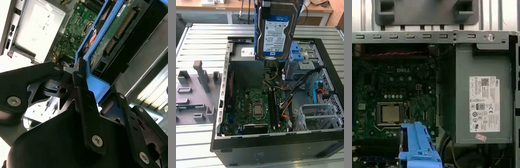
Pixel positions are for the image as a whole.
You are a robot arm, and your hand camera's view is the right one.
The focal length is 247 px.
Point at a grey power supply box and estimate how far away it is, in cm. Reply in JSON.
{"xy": [485, 103], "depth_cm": 34.1}
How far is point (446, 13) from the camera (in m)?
0.491
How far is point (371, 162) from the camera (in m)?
0.468
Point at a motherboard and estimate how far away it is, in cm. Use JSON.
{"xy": [385, 99], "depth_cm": 47.7}
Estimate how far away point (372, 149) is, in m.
0.471
